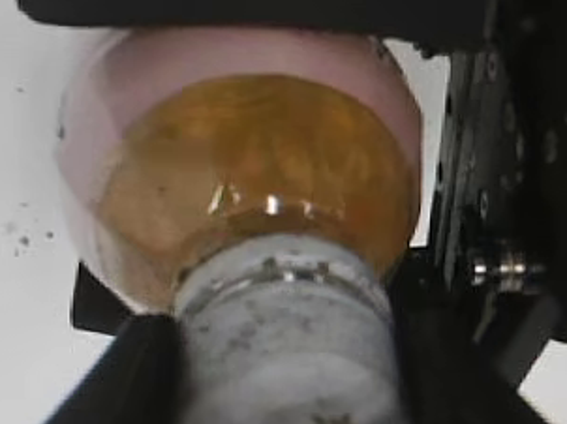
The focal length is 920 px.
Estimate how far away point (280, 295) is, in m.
0.108
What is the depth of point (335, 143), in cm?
13.1
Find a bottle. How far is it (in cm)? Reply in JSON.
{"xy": [245, 188], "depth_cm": 12.6}
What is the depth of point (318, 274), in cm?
11.1
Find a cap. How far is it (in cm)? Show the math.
Pixel: (290, 393)
Edges: (181, 383), (400, 383)
Span in pixels = 400 - 181 = 219 px
Real span ≈ 2.5 cm
Depth = focal length * real span / span in pixels = 920 * 2.5 / 219 = 10.5 cm
